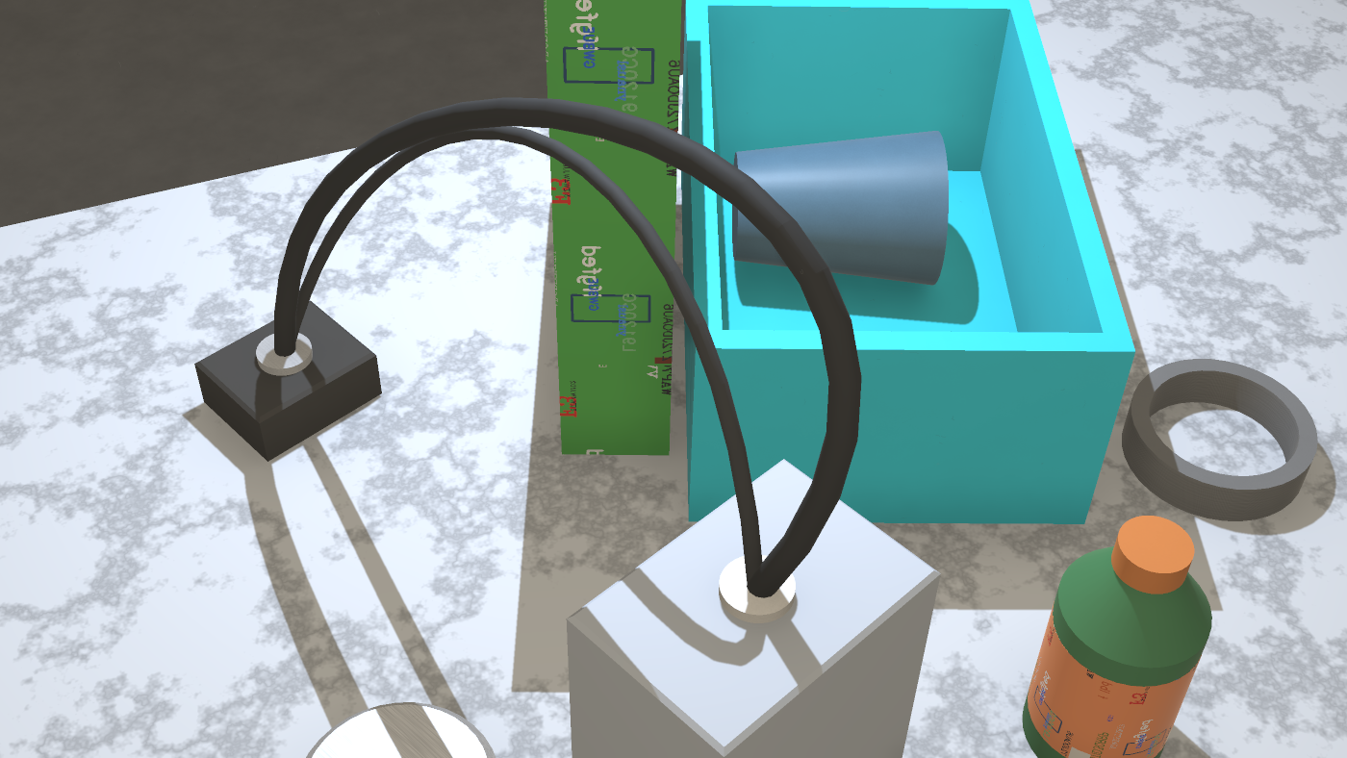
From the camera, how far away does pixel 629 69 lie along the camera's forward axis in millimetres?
699

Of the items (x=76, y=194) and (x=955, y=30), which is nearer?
(x=955, y=30)

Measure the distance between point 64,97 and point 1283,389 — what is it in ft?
5.89

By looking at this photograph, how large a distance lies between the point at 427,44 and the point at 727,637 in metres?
1.84

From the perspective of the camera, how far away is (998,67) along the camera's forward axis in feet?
3.24

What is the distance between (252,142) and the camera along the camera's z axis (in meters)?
2.15

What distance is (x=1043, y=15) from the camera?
117.8 cm

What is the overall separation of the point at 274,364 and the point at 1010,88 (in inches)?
17.41

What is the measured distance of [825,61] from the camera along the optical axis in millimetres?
984

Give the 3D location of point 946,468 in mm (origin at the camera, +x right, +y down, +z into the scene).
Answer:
(133, 44, 809)

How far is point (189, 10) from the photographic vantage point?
2374mm

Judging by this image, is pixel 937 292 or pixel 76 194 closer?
pixel 937 292

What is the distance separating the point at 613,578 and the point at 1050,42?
55.9 centimetres

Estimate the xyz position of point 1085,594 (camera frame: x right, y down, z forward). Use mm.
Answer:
(168, 88, 678)

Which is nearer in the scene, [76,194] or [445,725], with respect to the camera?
[445,725]

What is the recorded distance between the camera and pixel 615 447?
86.2 centimetres

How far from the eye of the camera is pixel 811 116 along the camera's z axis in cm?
101.2
